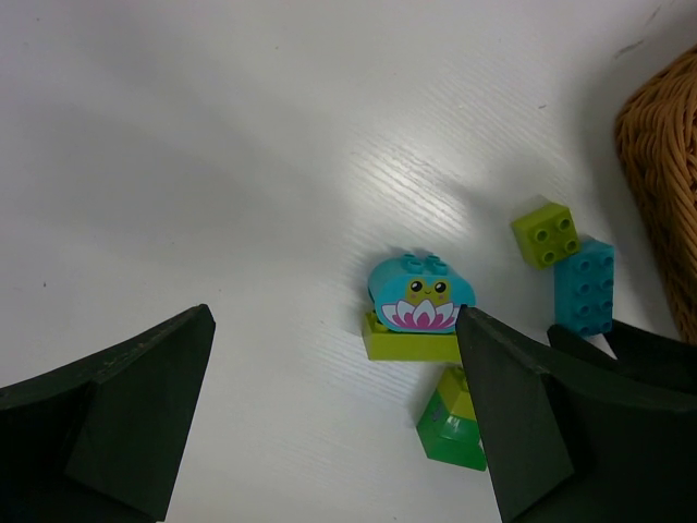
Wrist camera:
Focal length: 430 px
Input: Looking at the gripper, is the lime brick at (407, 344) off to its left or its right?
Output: Right.
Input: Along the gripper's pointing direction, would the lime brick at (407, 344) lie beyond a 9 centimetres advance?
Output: No.
